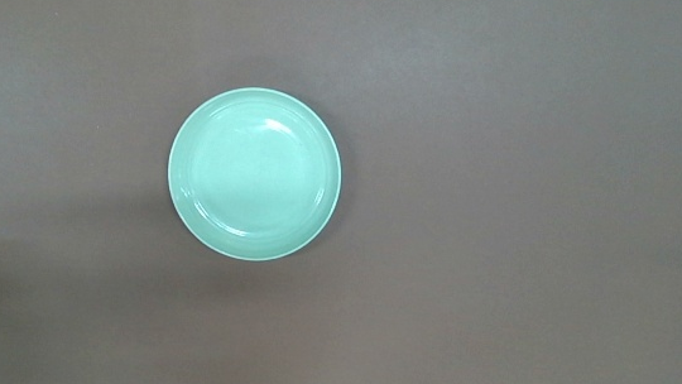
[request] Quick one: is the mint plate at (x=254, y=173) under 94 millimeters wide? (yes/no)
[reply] no
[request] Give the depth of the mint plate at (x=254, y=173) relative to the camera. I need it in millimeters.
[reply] 581 millimeters
